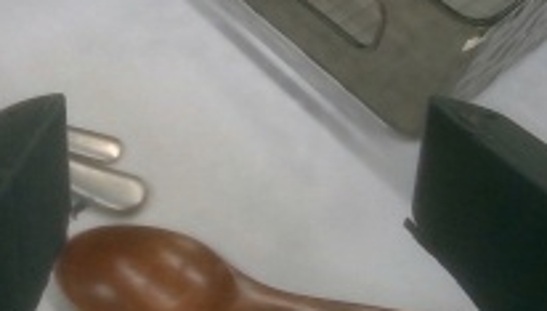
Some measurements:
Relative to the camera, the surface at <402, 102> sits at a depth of 10.0 in.
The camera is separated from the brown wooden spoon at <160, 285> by 7.9 in.
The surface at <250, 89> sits 10.8 in from the camera.
